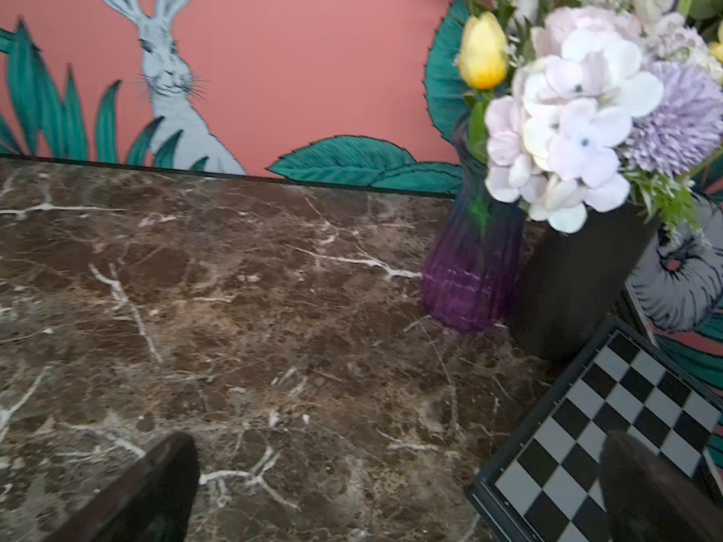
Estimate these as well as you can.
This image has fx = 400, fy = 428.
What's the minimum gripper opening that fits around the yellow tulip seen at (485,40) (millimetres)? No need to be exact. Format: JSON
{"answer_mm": 30}
